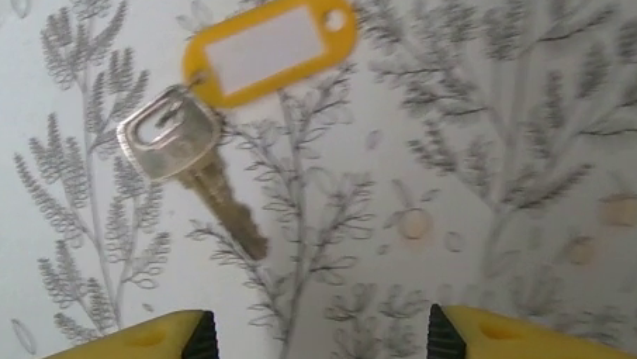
Input: Does dragging the silver key @ <175, 138> rightward take it away from the middle of the image?
Output: no
Input: Which way would a fan aimed from the yellow key tag @ <272, 49> at the silver key @ <175, 138> push the air, left or right as seen by the camera?
Output: left
